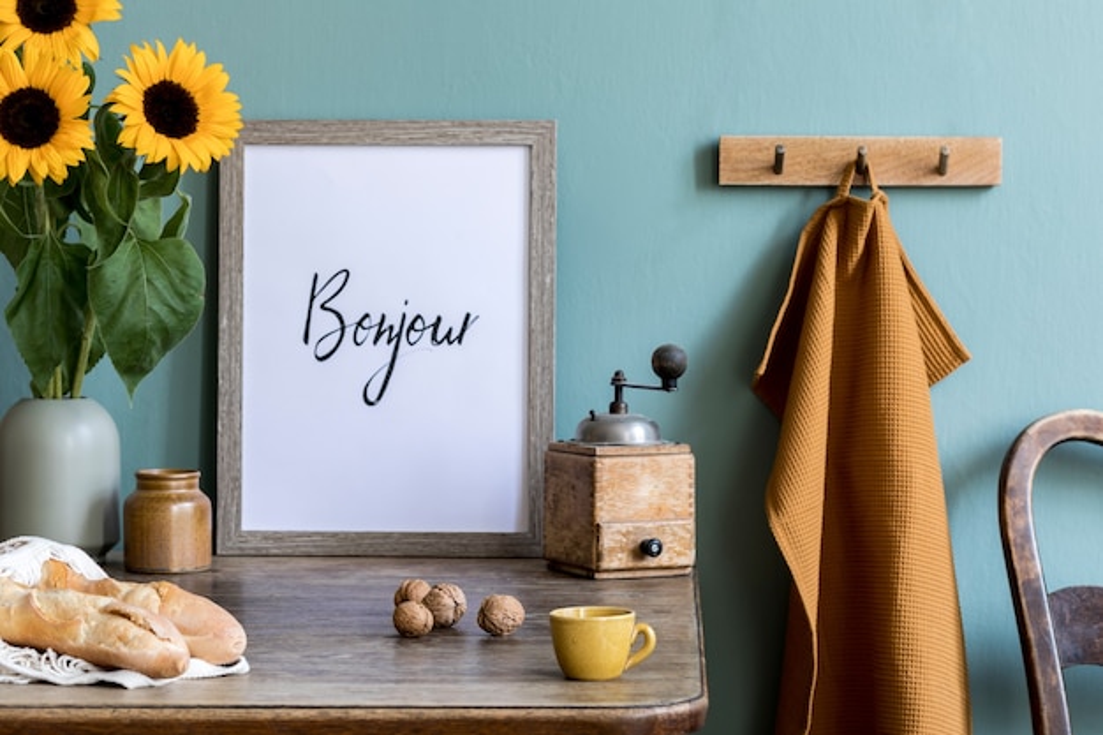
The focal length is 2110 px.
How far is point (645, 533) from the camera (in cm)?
201.1
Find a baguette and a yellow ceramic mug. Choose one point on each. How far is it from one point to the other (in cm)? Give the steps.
Baguette: pixel (166, 603), depth ≈ 167.8 cm
Yellow ceramic mug: pixel (599, 642), depth ≈ 161.0 cm
Offset across the image ≈ 34.3 cm
Depth offset = 167.8 - 161.0 = 6.8 cm
Distance = √(offset across the image² + depth offset²) = √(34.3² + 6.8²) = 35.0 cm
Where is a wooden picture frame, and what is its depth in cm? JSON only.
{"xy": [384, 339], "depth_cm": 219.4}
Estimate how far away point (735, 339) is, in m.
2.198
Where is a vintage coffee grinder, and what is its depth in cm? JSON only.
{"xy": [622, 490], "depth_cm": 200.5}
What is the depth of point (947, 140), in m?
2.160
